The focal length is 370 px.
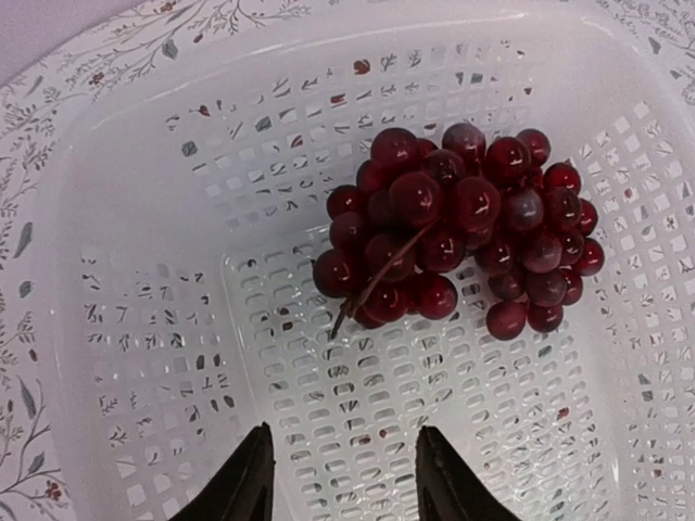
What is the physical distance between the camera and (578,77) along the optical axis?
0.138 metres

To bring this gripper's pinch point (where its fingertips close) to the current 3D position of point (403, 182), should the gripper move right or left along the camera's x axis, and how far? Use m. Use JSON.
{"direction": "right", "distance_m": 0.020}

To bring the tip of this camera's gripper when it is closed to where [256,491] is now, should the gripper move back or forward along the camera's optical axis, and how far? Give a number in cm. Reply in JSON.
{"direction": "back", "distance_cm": 2.0}

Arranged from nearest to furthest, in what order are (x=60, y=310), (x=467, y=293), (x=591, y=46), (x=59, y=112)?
(x=60, y=310) → (x=591, y=46) → (x=467, y=293) → (x=59, y=112)

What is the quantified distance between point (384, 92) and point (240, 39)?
5.9cm

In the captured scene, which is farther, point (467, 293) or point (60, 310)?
point (467, 293)

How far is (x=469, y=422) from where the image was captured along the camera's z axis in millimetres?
174

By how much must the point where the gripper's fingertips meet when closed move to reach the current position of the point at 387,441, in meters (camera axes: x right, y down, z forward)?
(0.022, 0.043, 0.080)

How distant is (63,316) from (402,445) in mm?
164

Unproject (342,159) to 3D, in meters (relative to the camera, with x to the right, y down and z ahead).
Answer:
(-0.001, -0.044, 0.164)

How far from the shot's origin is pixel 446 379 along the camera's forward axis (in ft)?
0.589

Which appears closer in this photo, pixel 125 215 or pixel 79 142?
pixel 79 142

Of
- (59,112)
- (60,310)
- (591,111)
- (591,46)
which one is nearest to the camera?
(60,310)

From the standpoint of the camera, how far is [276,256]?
201mm

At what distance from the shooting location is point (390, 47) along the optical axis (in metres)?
0.119

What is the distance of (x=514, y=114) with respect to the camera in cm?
16.3

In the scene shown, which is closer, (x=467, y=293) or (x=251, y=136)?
(x=251, y=136)

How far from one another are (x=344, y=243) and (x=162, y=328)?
3.52 inches

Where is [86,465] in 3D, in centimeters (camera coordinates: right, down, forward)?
(-8.1, 6.6, 8.4)

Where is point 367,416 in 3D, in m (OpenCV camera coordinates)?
(0.012, 0.081, 0.176)

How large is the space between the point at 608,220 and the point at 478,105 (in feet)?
0.302

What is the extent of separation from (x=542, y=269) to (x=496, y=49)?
3.79 inches

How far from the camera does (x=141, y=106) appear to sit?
0.111 meters

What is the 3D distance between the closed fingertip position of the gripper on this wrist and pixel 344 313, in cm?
6.8

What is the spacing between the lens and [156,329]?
0.479 ft

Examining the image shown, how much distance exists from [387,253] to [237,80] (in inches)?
3.23

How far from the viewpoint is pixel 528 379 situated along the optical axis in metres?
0.180
